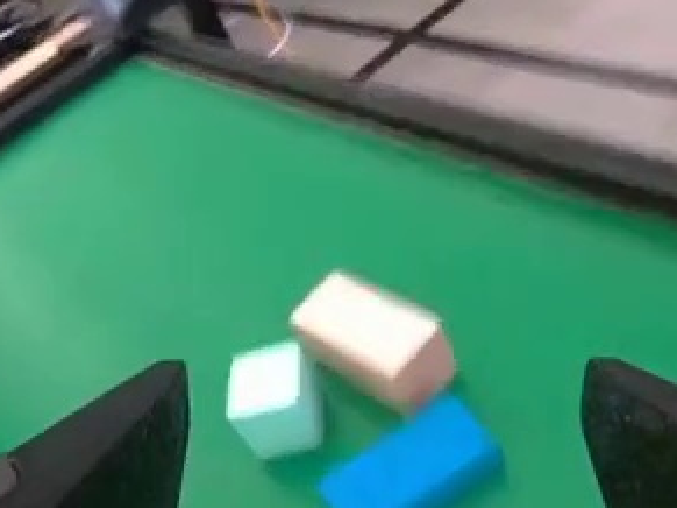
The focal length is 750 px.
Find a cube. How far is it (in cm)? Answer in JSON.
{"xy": [275, 418], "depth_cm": 28.7}
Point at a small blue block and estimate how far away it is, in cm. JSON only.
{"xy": [385, 490], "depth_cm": 25.8}
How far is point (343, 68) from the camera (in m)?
2.35
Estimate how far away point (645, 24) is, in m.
1.96
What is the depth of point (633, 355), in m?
0.28
